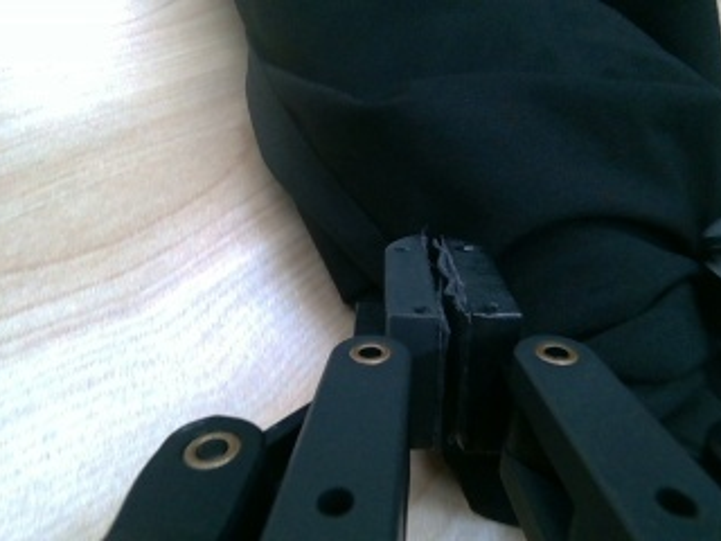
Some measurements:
- z offset pixel 176,233 from pixel 708,303: 1 inch.
- z offset pixel 226,249 from pixel 357,102: 1 inch.
- est. distance pixel 176,233 to pixel 357,102: 2 inches.
